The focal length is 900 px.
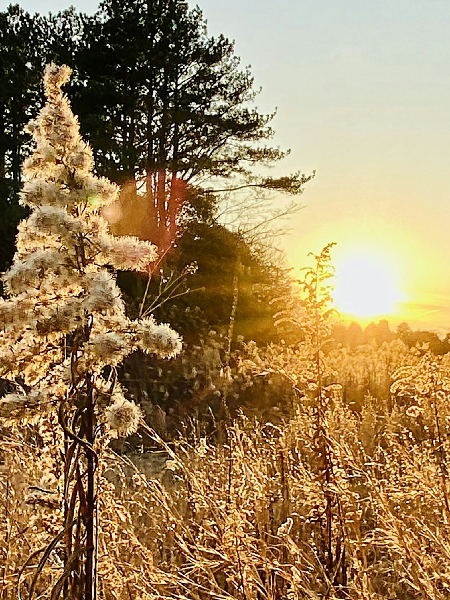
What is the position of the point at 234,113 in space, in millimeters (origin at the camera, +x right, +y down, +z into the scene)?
(230, -4565, 21733)

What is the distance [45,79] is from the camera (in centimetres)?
170

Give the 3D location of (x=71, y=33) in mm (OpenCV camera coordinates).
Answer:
(-3896, -6771, 22530)

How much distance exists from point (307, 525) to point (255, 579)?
4.43ft

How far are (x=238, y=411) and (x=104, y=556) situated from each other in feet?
22.8

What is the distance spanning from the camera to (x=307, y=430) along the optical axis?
4.95 meters

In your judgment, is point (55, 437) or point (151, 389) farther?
point (151, 389)

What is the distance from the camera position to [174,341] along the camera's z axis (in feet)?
4.94

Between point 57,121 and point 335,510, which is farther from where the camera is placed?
point 335,510

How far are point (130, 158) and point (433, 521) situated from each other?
17.0 m

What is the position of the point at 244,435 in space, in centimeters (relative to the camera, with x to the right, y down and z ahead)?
(14, 91, 615)

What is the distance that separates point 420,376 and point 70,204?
227cm

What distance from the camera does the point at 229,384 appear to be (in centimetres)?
1055

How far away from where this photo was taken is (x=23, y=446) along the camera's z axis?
11.2ft

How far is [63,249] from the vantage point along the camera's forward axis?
1479 mm

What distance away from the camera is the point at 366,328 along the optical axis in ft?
64.7

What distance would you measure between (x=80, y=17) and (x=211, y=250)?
7.04 meters

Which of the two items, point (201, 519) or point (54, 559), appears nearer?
point (54, 559)

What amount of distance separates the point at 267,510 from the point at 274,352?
173 inches

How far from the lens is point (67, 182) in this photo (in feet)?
5.01

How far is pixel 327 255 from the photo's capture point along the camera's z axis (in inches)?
142

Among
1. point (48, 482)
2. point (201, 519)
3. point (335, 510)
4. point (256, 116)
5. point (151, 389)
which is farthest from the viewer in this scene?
point (256, 116)

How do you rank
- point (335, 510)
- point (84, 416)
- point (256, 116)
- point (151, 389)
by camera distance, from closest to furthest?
1. point (84, 416)
2. point (335, 510)
3. point (151, 389)
4. point (256, 116)
